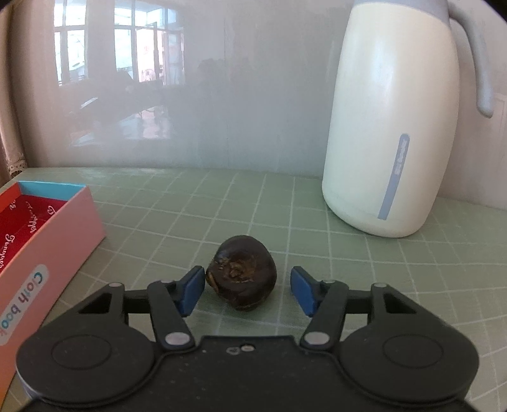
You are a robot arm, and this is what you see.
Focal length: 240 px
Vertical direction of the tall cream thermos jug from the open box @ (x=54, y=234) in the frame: up
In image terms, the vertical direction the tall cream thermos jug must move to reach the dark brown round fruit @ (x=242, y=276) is down.
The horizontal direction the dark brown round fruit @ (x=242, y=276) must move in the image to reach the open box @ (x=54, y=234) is left.
